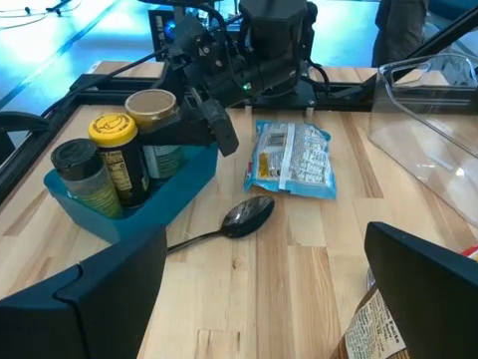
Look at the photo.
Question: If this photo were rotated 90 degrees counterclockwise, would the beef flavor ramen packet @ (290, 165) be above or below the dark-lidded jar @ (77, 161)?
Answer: above

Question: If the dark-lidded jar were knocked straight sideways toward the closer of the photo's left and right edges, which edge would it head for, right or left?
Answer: left

